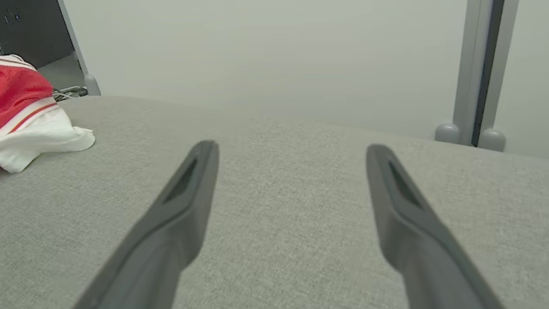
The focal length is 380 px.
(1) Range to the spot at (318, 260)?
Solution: 0.246 m.
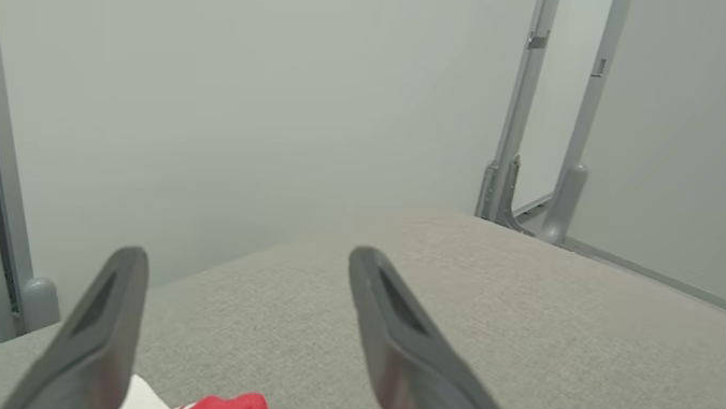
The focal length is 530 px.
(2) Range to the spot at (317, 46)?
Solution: 0.711 m.
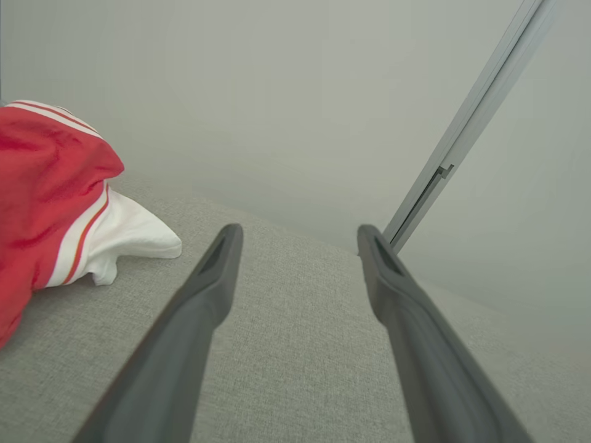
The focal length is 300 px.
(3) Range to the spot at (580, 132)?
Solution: 0.560 m.
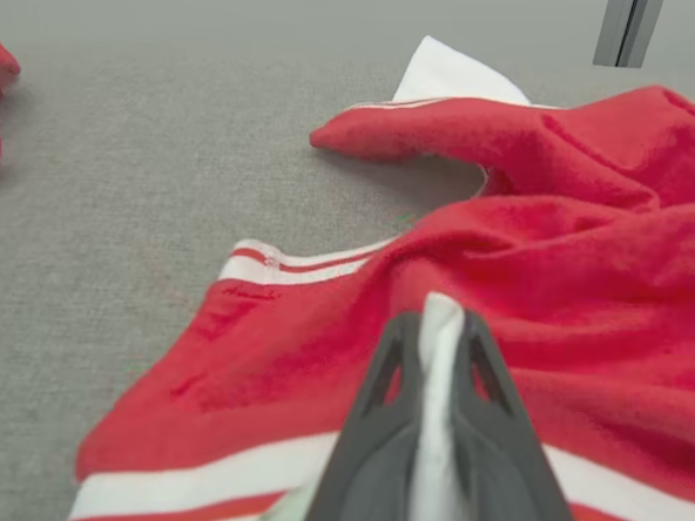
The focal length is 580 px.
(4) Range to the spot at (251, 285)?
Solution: 0.183 m.
